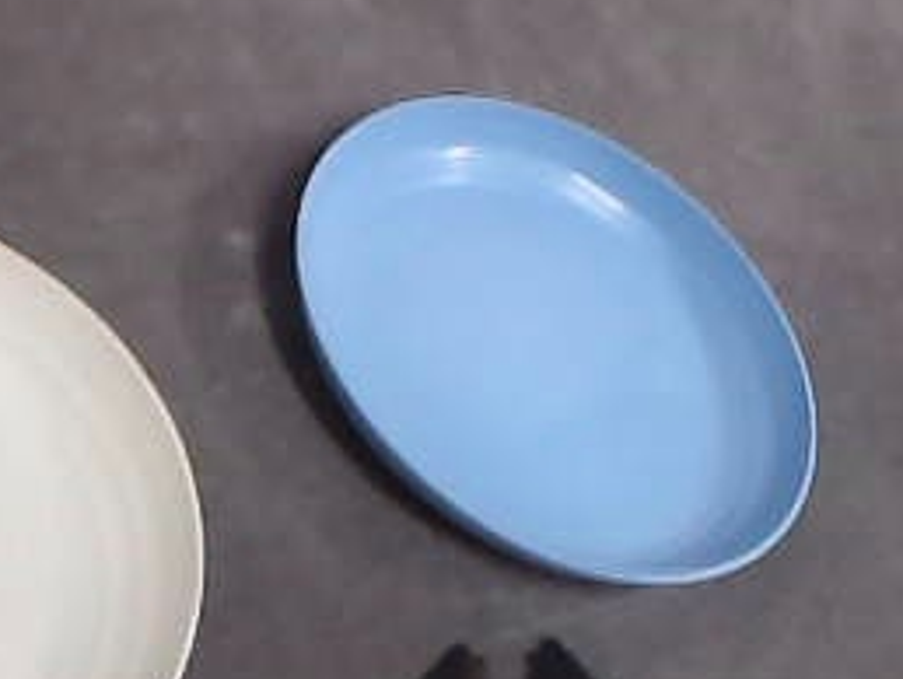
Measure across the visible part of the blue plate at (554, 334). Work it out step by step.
Actual size ≈ 19.9 cm
Opposite edges: (313, 170), (794, 520)
Size in the image = √((794 − 313)² + (520 − 170)²) = 595 px
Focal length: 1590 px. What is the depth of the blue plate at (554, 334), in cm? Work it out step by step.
Distance from the camera = focal length × actual size / size in the image = 1590 × 19.9 / 595 = 53.2 cm
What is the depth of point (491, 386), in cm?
52.7
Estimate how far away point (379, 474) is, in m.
0.49
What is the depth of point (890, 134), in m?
0.77
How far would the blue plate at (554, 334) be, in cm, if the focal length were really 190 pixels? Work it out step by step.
Distance from the camera = focal length × actual size / size in the image = 190 × 19.9 / 595 = 6.4 cm
